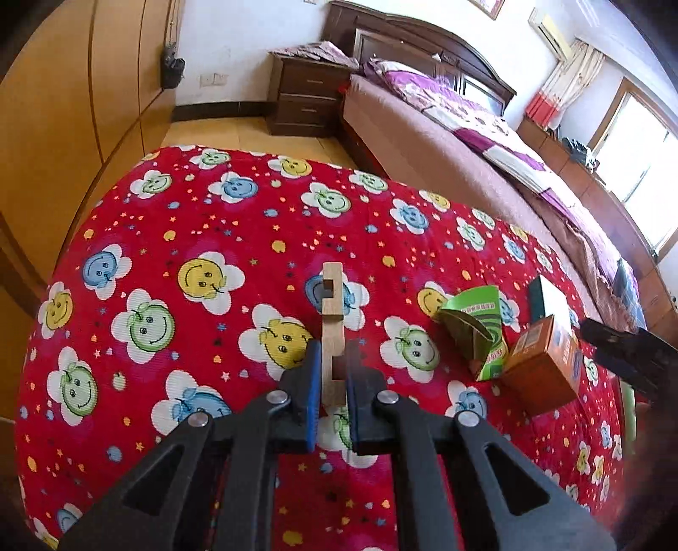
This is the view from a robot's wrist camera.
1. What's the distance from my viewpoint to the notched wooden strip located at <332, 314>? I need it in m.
0.121 m or so.
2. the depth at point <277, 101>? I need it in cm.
Roughly 119.8 cm from the viewpoint.
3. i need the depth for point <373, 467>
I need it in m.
I'd say 0.097 m.
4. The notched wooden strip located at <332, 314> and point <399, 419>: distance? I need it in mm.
They're about 64 mm apart.
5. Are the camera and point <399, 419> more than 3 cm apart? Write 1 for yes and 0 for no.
1
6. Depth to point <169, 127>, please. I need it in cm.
Roughly 120.7 cm.
